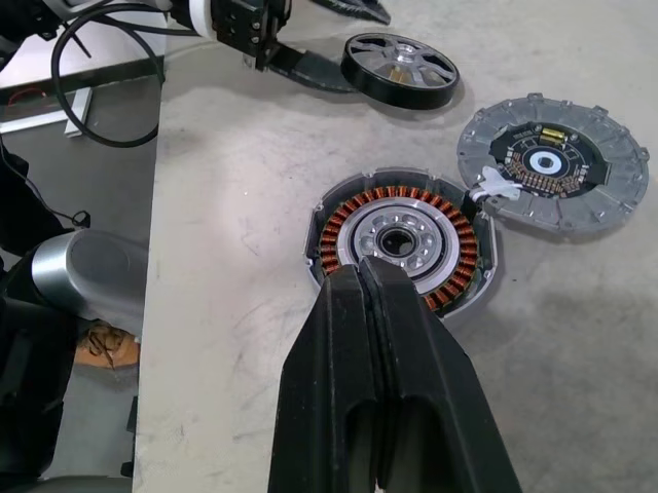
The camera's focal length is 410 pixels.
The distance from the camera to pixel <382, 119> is 29.2 centimetres.
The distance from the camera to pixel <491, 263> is 18.7 centimetres.
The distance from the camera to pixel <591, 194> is 20.3 centimetres.
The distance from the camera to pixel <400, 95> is 26.6 centimetres.
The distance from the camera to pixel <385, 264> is 8.9 centimetres.
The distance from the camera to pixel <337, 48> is 34.8 centimetres.
